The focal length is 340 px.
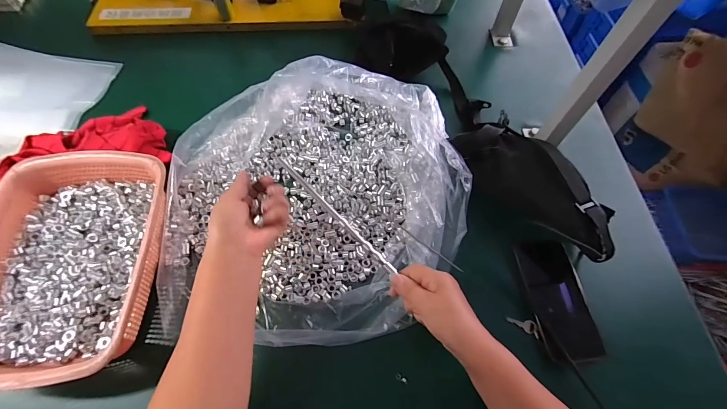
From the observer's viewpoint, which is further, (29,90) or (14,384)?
(29,90)

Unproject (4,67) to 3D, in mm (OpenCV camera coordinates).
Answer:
(-705, -269, 660)

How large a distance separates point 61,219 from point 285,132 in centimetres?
34.9

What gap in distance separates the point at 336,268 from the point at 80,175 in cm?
40.3

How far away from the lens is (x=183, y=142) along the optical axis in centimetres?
48.3

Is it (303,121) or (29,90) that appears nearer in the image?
(303,121)

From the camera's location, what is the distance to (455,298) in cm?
38.0

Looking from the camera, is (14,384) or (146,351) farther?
(146,351)

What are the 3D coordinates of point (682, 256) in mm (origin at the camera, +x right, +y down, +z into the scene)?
(1088, 177, 1145)

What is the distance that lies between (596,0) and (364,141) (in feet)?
3.809

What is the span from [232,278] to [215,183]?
0.223 metres

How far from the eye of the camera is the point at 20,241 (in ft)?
1.504

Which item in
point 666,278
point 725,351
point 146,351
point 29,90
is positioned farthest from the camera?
point 725,351

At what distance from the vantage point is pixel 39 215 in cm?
47.9

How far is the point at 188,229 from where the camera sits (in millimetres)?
501

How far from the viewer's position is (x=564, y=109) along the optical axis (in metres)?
0.497

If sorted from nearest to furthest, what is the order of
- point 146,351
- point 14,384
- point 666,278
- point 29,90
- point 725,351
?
point 14,384, point 146,351, point 666,278, point 29,90, point 725,351

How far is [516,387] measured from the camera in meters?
0.351

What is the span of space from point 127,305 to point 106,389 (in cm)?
13.2

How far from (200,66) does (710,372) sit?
1138mm

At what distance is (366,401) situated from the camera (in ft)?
1.327

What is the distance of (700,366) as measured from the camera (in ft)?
1.400

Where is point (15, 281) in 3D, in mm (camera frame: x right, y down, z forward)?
(-456, 100, 440)
